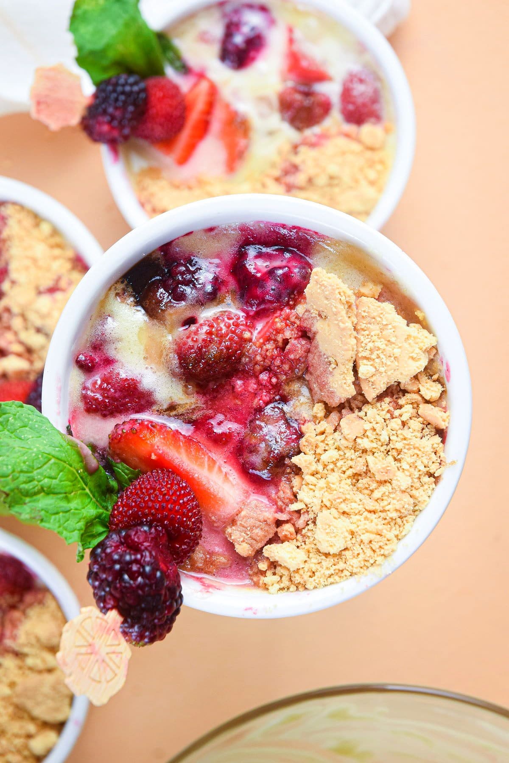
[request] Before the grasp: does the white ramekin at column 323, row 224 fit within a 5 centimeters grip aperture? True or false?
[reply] false
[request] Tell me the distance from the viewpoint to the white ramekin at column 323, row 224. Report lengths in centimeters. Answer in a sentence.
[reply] In this image, the depth of the white ramekin at column 323, row 224 is roughly 23.6 centimeters.
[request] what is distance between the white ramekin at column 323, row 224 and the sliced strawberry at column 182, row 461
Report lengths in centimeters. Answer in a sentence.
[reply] A string stretched from the white ramekin at column 323, row 224 to the sliced strawberry at column 182, row 461 would measure 6.2 centimeters.
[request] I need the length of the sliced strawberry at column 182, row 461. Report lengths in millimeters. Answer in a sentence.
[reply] At its longest, the sliced strawberry at column 182, row 461 measures roughly 33 millimeters.
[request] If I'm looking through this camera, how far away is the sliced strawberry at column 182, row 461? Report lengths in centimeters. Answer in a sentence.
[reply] Relative to the camera, the sliced strawberry at column 182, row 461 sits at a depth of 23.7 centimeters.
